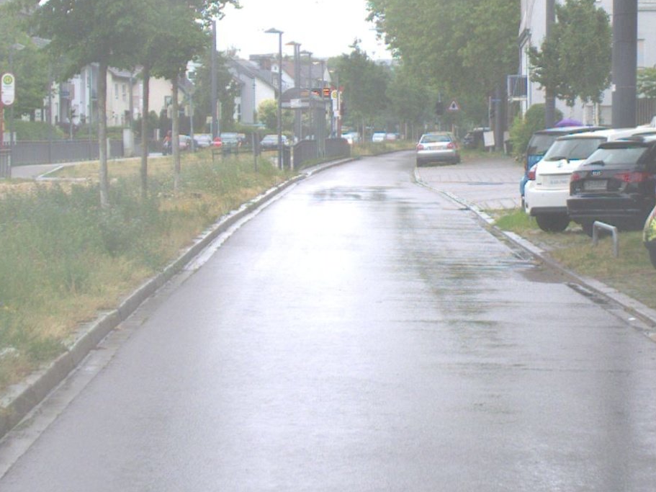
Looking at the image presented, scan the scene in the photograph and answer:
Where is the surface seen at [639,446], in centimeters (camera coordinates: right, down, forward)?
(156, 100, 1238)

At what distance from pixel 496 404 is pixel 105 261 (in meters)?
9.32

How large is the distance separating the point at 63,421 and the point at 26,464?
1.61 meters

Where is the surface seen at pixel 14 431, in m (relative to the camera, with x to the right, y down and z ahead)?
(-1.53, 0.90, 12.07)

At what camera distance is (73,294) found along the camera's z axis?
19.4m

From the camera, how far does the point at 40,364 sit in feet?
46.9

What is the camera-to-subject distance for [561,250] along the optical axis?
105 ft

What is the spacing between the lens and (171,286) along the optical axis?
2269 cm

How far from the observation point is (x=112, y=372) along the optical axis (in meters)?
15.2

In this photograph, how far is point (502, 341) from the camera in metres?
18.0

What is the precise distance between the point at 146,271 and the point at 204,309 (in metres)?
1.73

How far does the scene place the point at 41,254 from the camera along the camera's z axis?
2242cm

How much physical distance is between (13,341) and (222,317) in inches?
228

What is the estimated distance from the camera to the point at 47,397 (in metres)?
13.3

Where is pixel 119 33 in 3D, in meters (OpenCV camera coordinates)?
(-2.49, -2.51, 29.36)

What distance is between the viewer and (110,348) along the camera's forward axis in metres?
16.8
